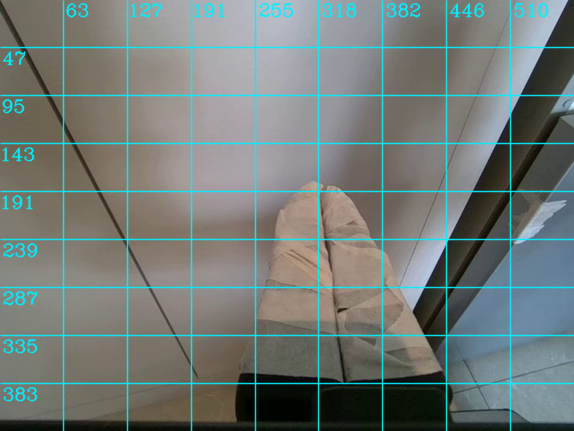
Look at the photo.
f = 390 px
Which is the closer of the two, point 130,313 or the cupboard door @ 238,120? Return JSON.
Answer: {"estimate": "cupboard door @ 238,120"}
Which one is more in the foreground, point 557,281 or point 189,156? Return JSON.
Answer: {"estimate": "point 189,156"}
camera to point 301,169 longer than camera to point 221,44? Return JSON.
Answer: {"estimate": true}
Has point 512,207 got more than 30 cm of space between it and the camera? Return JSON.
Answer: {"estimate": true}
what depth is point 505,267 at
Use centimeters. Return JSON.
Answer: {"estimate_cm": 66.0}
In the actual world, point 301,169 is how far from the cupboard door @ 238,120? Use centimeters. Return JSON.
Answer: {"estimate_cm": 11.3}
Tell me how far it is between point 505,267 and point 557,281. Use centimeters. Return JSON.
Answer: {"estimate_cm": 21.5}
